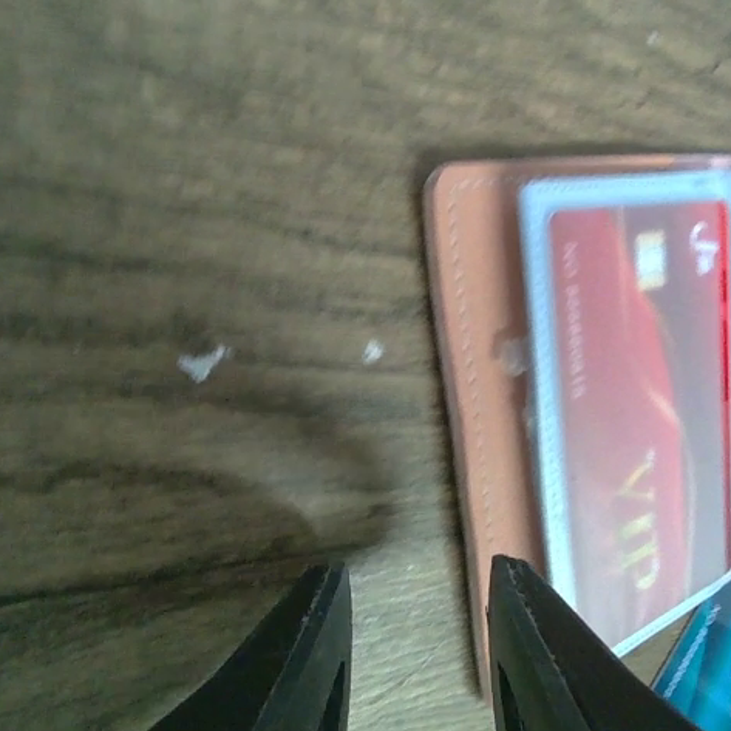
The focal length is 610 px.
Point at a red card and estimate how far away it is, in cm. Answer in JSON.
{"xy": [639, 269], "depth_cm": 11.4}
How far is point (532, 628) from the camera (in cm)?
7.0
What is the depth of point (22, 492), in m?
0.078
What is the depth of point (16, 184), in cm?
7.5
